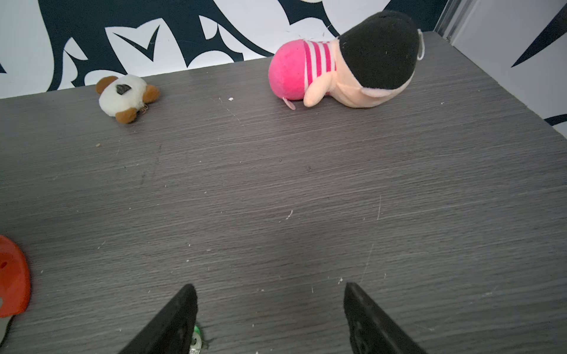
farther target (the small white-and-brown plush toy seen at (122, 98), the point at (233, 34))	the point at (233, 34)
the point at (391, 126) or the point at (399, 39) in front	the point at (399, 39)
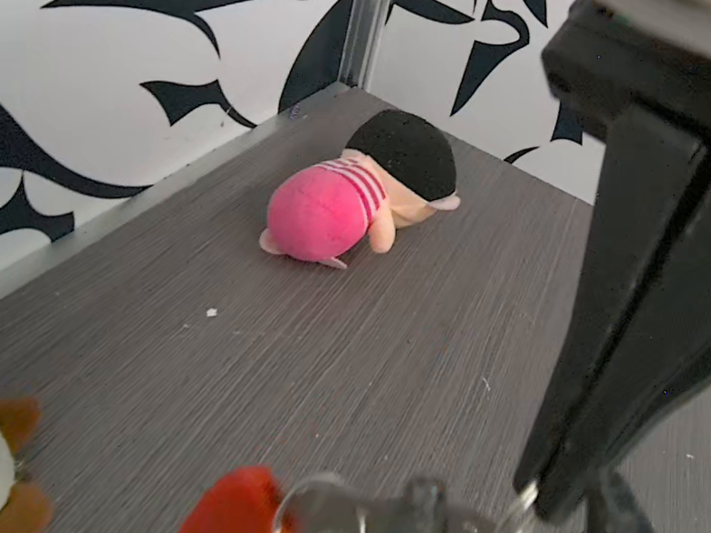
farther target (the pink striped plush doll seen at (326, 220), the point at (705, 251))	the pink striped plush doll seen at (326, 220)
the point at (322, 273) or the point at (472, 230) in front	the point at (322, 273)
